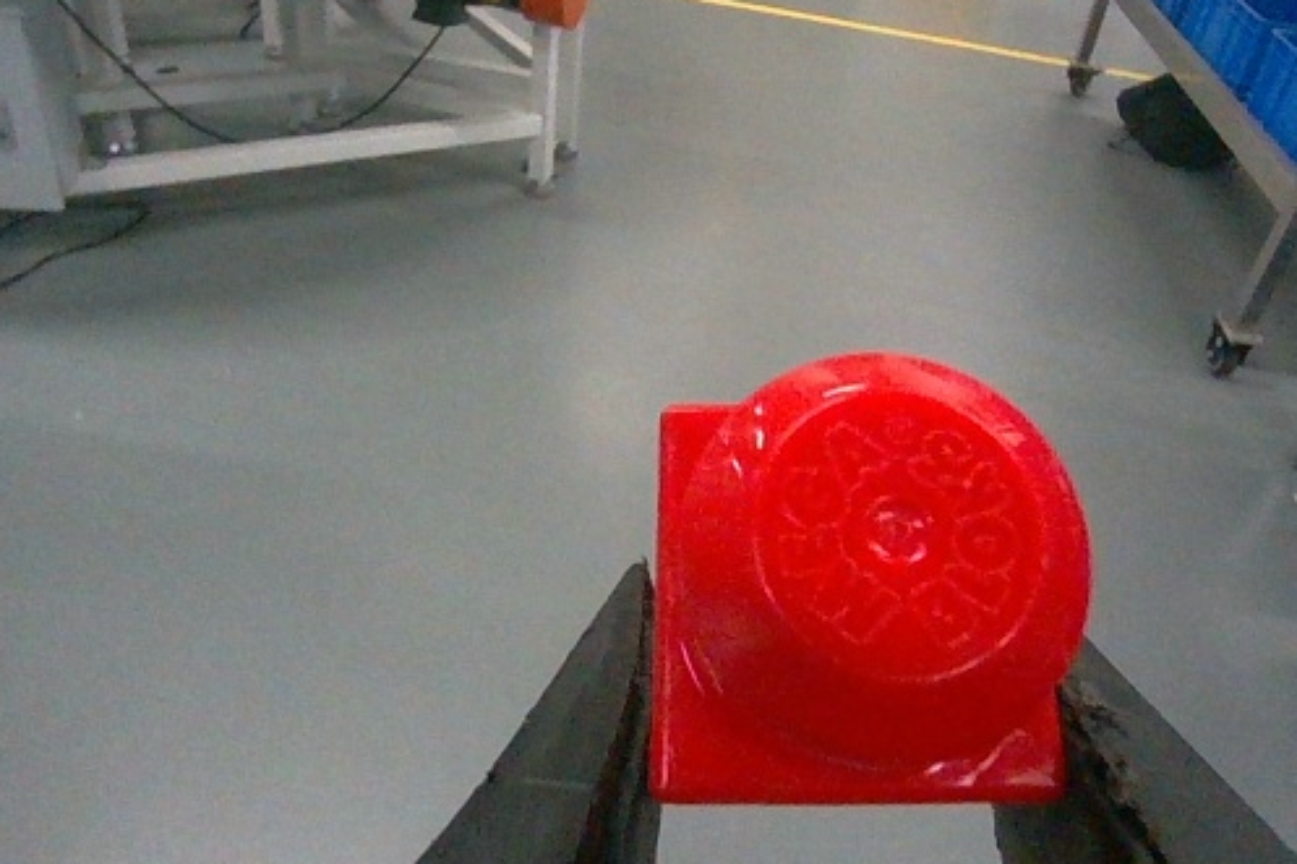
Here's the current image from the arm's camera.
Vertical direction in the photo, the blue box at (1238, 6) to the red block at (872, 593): down.
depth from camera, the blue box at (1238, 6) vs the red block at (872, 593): farther
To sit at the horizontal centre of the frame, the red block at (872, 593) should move left.
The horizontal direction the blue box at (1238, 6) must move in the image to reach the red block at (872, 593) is left.
